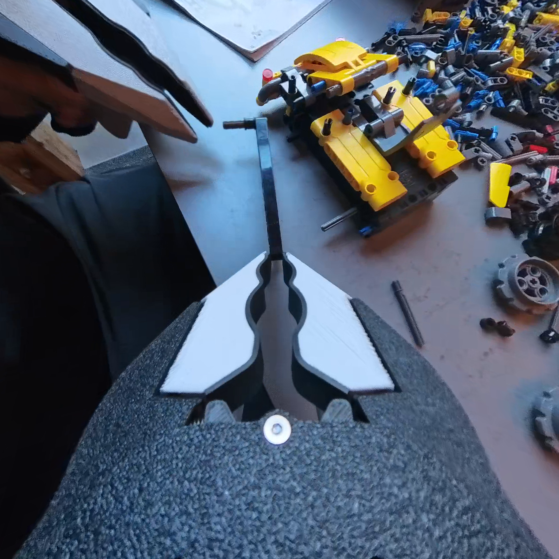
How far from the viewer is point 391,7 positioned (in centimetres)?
22.5

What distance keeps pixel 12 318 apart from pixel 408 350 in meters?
0.245

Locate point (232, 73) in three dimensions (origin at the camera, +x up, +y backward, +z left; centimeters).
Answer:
(17.7, -20.2, 4.0)

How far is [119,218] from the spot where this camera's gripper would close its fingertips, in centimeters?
22.0

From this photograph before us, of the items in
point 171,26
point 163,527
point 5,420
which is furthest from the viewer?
point 171,26

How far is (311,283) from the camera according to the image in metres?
0.107

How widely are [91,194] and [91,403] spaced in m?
0.224

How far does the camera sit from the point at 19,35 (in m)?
0.111

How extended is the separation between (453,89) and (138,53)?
17.6 cm

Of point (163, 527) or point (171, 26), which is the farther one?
point (171, 26)

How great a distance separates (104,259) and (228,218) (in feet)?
0.559

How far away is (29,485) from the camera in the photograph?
155 mm

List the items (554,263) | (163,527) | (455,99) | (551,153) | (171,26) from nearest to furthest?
(163,527) < (455,99) < (554,263) < (551,153) < (171,26)

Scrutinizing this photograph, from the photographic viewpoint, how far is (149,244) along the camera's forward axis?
26.2 cm

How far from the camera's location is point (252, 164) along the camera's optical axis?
181 mm

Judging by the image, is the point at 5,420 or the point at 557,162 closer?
the point at 5,420

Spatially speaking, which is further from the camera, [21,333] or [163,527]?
[21,333]

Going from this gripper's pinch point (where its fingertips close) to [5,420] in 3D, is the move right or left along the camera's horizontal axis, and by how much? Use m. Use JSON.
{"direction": "left", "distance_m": 0.167}

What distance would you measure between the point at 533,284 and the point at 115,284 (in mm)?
347

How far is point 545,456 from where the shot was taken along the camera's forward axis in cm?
13.6

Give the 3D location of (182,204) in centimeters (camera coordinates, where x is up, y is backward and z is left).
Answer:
(5.5, -17.1, 7.1)

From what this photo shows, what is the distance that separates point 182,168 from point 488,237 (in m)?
0.231

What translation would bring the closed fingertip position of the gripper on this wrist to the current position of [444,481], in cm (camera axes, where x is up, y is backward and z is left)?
(-5.2, 10.8, -3.2)

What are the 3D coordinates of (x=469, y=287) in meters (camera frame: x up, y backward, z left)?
(-0.005, -0.161, -0.130)

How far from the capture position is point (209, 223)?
0.168 meters

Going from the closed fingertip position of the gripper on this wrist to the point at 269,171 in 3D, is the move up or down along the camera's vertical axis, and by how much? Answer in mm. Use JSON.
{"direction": "up", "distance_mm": 59}

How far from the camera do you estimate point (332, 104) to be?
166 mm
